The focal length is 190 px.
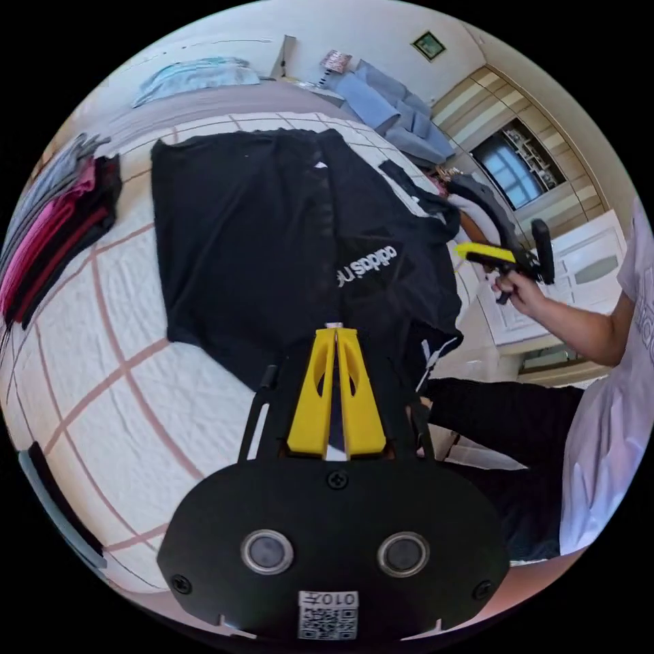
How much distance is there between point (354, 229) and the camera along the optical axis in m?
0.39

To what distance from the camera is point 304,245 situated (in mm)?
330

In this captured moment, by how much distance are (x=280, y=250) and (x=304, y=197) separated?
162 mm

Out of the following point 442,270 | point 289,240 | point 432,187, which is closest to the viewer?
point 289,240

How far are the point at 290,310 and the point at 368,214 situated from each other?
0.34 meters

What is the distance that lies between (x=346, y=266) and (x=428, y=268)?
0.24 meters

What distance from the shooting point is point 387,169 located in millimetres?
546

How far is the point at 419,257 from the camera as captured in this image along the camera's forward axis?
43.3 cm

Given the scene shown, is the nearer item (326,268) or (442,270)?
(326,268)

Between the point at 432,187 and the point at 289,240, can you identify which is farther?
the point at 432,187

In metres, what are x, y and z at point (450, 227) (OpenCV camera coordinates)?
(0.430, -0.374, 0.531)

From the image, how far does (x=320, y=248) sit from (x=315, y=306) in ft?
0.40

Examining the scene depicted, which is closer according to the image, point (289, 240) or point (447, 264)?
point (289, 240)

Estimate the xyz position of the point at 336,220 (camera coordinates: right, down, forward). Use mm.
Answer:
(17, -246, 375)

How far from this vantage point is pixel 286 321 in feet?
0.92

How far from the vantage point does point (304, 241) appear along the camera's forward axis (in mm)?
333

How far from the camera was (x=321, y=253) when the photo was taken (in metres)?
0.34

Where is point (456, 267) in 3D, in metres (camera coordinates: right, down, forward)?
(0.446, -0.231, 0.559)

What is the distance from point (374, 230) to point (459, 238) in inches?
17.95

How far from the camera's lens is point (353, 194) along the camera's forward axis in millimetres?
424

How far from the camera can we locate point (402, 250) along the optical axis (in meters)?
0.42

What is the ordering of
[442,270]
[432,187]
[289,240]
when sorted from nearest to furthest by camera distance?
1. [289,240]
2. [442,270]
3. [432,187]

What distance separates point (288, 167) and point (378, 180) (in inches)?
11.99
